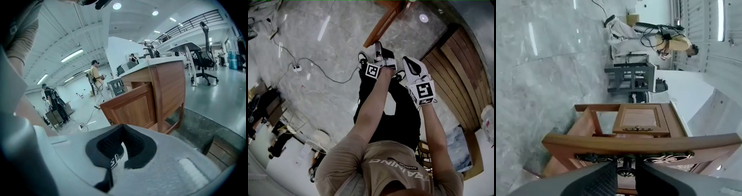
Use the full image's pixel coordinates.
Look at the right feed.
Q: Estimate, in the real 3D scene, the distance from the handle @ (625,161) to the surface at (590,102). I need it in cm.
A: 99.6 cm or so.
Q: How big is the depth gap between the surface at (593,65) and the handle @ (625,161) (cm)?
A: That's about 104.1 cm.
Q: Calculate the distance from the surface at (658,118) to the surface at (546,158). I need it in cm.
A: I get 70.4 cm.
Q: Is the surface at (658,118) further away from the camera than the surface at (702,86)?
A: no
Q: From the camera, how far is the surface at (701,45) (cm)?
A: 251.0 cm from the camera.
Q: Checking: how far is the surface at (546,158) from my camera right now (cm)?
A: Its depth is about 45.0 cm.
